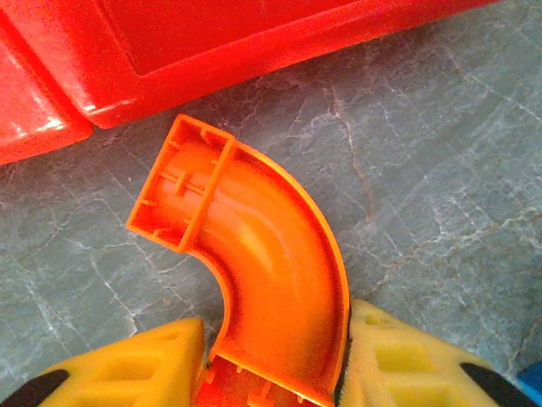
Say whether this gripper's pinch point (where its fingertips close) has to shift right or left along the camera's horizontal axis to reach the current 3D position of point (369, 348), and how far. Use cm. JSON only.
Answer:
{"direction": "right", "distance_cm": 2.0}

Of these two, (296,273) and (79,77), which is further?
(296,273)

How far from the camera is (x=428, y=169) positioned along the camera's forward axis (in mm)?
98

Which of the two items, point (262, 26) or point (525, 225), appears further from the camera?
point (525, 225)

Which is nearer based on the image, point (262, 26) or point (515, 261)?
point (262, 26)

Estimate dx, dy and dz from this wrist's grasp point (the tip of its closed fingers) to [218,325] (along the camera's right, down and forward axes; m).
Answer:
(-0.015, 0.001, 0.004)

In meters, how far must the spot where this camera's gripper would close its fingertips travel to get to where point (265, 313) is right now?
0.01

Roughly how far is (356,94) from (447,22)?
0.04m

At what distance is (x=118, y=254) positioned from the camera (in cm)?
10.1

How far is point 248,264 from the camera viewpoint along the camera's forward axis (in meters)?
0.09

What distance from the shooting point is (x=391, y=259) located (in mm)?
96

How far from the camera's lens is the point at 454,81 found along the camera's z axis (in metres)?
0.10

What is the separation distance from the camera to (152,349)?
71 mm

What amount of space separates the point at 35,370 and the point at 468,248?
134mm

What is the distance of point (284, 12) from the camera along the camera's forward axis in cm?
6.7

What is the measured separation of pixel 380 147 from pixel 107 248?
8.8 cm

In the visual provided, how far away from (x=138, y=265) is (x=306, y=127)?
6.6cm

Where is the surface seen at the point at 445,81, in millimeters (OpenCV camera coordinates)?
(54, -37, 99)

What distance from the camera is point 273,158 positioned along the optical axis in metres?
0.10

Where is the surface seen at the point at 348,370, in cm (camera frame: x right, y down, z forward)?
(1.8, 3.8, 7.5)

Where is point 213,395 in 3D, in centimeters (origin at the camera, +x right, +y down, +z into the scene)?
(-1.3, 4.8, 8.4)

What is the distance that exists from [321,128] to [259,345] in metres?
0.06

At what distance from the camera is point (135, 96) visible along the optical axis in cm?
6.9

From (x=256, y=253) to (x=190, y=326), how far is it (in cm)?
2.4
